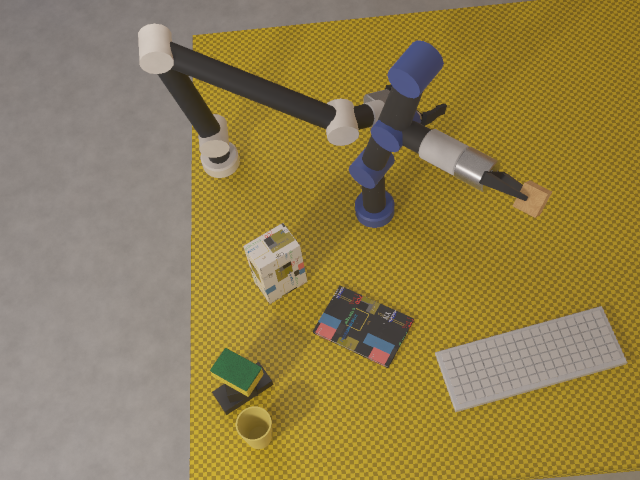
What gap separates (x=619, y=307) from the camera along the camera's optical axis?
2073 mm

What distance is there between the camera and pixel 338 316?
6.911 feet

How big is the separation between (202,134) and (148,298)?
0.90 meters

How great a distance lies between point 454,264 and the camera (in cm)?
215.5

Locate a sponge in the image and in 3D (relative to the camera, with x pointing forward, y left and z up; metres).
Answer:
(236, 372), at (1.968, 0.164, -0.260)

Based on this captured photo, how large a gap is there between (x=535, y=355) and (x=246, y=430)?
0.60 metres

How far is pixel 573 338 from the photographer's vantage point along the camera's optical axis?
80.03 inches

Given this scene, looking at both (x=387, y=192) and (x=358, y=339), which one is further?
(x=387, y=192)

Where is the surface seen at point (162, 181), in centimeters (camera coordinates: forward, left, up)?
(315.8, 49.5, 18.4)

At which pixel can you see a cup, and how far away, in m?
[254,427], 2.005 m

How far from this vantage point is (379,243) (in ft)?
7.20

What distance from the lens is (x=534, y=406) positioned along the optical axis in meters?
1.98

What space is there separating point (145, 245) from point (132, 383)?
446 millimetres

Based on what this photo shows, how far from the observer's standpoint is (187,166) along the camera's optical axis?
3.18 metres

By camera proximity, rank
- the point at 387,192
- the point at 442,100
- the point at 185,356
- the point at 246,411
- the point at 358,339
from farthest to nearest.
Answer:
the point at 185,356
the point at 442,100
the point at 387,192
the point at 358,339
the point at 246,411

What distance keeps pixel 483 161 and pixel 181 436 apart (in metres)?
1.34

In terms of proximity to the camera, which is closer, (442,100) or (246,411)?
(246,411)

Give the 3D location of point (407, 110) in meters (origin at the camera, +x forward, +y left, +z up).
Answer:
(1.787, -0.156, 0.230)

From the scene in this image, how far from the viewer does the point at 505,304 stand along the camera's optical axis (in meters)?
2.10
